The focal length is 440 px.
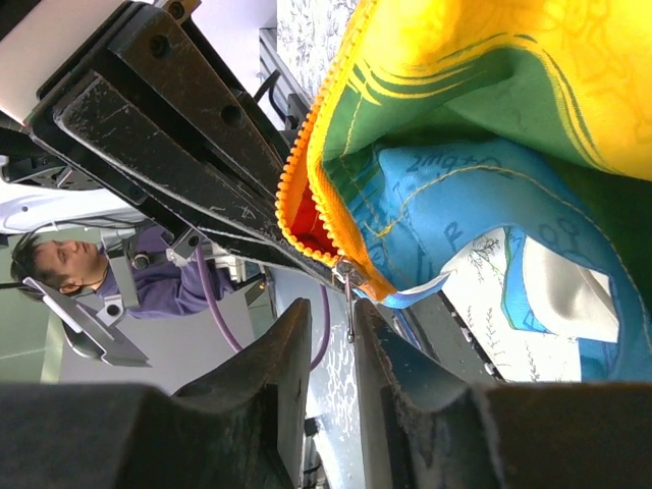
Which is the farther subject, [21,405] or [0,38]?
[0,38]

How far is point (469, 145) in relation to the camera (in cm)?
11.7

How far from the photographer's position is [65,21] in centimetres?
14.1

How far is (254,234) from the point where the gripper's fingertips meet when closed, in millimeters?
41

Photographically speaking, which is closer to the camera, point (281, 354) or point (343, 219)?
point (281, 354)

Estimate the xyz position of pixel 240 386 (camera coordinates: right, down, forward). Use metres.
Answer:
(-0.014, 0.023, 0.072)

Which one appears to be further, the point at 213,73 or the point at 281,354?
the point at 213,73

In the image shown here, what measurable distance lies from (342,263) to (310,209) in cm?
2.2

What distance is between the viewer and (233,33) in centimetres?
67.5

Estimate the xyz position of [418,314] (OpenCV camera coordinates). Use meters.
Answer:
(0.069, 0.052, 0.326)

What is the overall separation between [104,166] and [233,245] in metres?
0.07

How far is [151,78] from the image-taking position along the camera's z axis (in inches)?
5.75

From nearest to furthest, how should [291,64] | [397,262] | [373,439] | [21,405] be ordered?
[21,405] < [373,439] < [397,262] < [291,64]

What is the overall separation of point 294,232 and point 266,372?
73 mm

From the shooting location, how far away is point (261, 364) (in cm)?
8.7

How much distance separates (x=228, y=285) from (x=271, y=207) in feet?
5.67

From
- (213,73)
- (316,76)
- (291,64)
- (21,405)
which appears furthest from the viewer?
(291,64)

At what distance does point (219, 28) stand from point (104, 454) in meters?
0.73

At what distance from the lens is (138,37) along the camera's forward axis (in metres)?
0.14

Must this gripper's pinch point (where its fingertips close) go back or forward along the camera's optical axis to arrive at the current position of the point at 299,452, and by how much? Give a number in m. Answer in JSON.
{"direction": "back", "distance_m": 0.040}

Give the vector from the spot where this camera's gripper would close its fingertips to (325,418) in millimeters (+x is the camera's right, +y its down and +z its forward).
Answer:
(-3, 246, 520)

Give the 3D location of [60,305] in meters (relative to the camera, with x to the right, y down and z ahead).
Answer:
(-0.413, 0.095, 0.688)

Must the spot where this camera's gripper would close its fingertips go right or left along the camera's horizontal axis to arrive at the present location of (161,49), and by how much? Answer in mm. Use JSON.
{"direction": "left", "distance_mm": 57}

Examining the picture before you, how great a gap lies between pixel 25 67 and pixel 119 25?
3.2cm

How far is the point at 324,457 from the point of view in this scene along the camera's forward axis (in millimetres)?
728

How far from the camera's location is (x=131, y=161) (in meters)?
0.15

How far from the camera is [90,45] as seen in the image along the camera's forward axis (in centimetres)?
14.5
